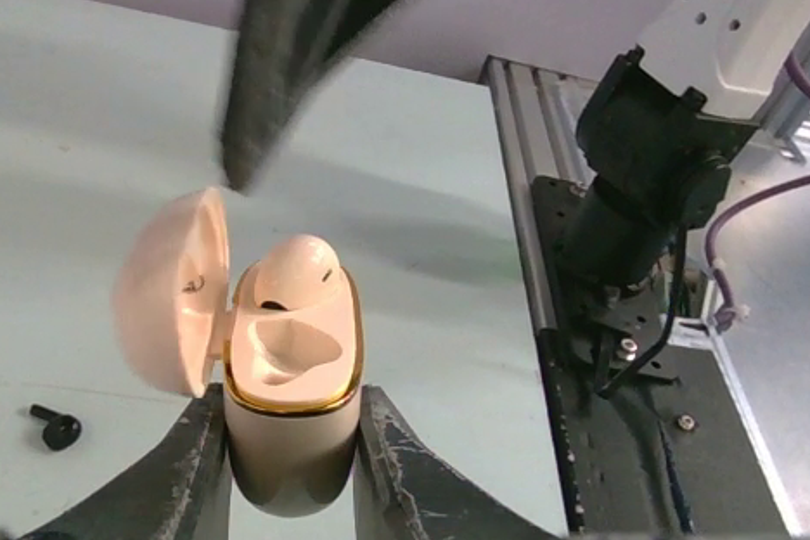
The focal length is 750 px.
**Question:** Quick one: is the cream-white earbud at x=300, y=274 under 0.03 m wide? Write 1 for yes and 0 for no.
**Answer:** 1

**Question:** How far away does the cream-white charging case at x=284, y=341 sit from the point where this was shot (m)? Round it.
**Answer:** Close to 0.12 m.

